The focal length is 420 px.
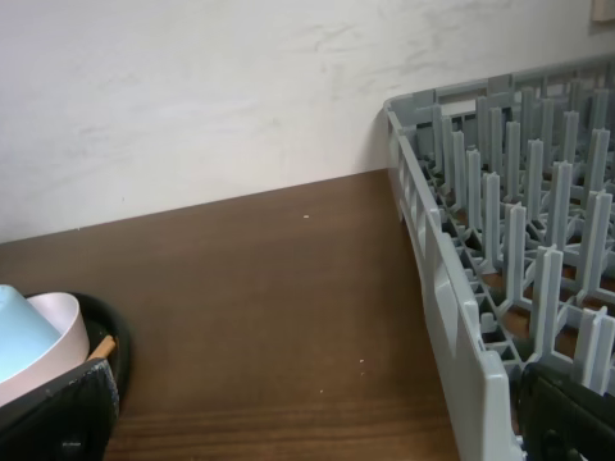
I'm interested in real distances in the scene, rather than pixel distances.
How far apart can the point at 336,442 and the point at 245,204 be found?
1.327 feet

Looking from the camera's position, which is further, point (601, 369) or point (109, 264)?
point (109, 264)

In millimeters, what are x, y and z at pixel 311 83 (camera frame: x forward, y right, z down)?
(554, 6, -196)

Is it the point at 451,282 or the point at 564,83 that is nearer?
the point at 451,282

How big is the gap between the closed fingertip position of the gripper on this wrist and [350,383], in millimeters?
218

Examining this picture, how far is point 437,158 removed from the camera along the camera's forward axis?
1.729 feet

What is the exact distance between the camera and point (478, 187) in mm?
397

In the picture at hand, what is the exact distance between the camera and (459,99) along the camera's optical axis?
0.551 m

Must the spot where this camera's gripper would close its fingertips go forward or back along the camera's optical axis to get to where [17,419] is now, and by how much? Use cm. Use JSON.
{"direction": "back", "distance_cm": 3.0}

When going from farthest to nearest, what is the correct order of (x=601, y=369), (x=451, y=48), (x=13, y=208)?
(x=13, y=208) > (x=451, y=48) > (x=601, y=369)

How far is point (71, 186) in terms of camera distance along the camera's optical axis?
0.641m

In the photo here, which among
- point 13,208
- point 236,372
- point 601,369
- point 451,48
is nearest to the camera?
point 601,369

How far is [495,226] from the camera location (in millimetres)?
356

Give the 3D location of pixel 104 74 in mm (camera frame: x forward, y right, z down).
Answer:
(559, -274, -210)

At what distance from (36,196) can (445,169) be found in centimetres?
61.3

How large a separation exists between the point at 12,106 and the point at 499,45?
0.667 meters

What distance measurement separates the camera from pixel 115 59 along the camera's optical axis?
54.9 cm

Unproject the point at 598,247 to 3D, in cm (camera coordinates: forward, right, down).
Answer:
(29.7, 21.1, 1.3)

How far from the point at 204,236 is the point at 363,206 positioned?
0.212 m

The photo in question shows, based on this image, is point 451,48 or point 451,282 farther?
point 451,48

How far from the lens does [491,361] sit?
0.177 m

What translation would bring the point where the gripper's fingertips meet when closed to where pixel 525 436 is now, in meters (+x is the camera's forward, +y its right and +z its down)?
(-0.006, 0.047, 0.010)

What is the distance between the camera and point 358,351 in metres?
0.322

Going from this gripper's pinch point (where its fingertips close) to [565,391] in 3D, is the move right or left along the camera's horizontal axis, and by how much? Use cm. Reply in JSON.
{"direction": "right", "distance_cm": 4.8}

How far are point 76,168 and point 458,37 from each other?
57.0cm

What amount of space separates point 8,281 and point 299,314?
44.5 cm

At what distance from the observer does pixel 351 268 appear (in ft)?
1.371
